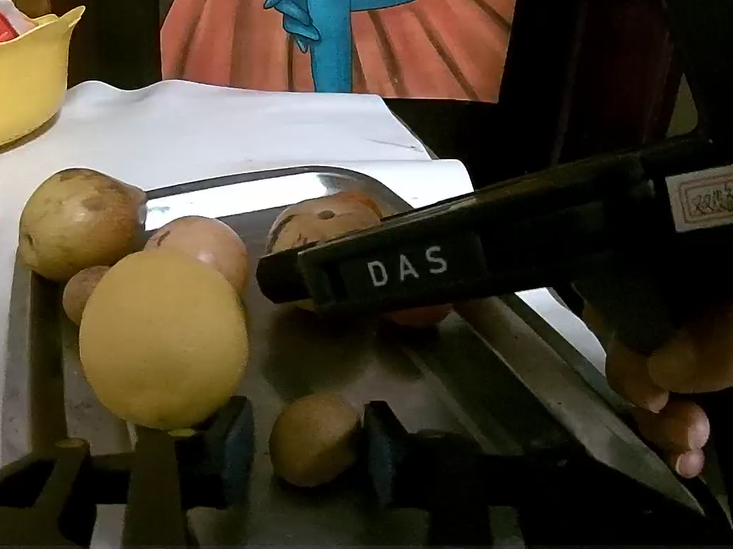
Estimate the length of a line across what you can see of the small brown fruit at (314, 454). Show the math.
Real size ≈ 2.8 cm
Edge pixels: (314, 394), (314, 488)
Size in the image = 488 - 394 = 94 px
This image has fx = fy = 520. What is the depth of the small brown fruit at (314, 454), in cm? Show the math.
Depth = focal length * real size / size in the image = 520 * 2.8 / 94 = 15.5 cm
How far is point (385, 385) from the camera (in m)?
0.188
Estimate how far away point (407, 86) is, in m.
0.822
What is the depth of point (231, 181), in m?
0.292
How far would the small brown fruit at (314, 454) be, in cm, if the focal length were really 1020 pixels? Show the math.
Depth = focal length * real size / size in the image = 1020 * 2.8 / 94 = 30.4 cm
